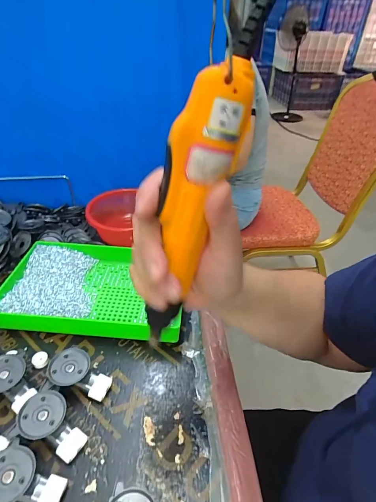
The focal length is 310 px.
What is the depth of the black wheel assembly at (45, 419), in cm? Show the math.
Opposite edges: (20, 382), (69, 463)
Physical size across the line of sight ≈ 9.4 cm
Size in pixels = √((69 − 20)² + (463 − 382)²) = 95 px
Distance = focal length × physical size / size in pixels = 310 × 9.4 / 95 = 30.7 cm
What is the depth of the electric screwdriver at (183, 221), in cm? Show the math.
Opposite edges: (246, 59), (150, 336)
Physical size across the line of sight ≈ 20.3 cm
Size in pixels = √((246 − 150)² + (336 − 59)²) = 293 px
Distance = focal length × physical size / size in pixels = 310 × 20.3 / 293 = 21.5 cm
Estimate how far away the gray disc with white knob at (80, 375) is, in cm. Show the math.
Opposite edges: (50, 360), (111, 385)
Physical size across the line of sight ≈ 7.3 cm
Size in pixels = √((111 − 50)² + (385 − 360)²) = 66 px
Distance = focal length × physical size / size in pixels = 310 × 7.3 / 66 = 34.3 cm
